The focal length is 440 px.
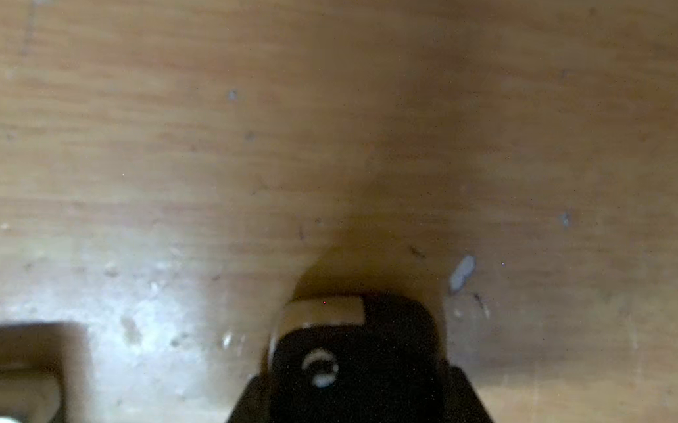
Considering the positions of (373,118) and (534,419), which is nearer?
(373,118)

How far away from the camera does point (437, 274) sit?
0.315ft

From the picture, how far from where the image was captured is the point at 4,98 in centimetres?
7.7

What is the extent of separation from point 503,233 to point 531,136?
0.020 meters

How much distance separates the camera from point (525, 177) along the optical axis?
0.091 metres

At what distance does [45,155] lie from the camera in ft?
0.266

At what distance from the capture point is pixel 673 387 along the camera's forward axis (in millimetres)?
113

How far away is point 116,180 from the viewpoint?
8.4 centimetres

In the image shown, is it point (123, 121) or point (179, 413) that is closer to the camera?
point (123, 121)

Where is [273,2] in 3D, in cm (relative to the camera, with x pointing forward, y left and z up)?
(7.5, 1.2, 3.5)

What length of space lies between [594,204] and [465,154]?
0.031 meters

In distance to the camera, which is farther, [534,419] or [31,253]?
[534,419]

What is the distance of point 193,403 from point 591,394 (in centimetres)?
9.2

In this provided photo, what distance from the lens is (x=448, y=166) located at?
0.289ft

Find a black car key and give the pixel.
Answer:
[353,349]

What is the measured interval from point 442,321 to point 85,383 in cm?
7.7

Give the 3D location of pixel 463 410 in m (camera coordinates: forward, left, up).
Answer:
(0.079, -0.021, -0.030)

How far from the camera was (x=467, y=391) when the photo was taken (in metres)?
0.083
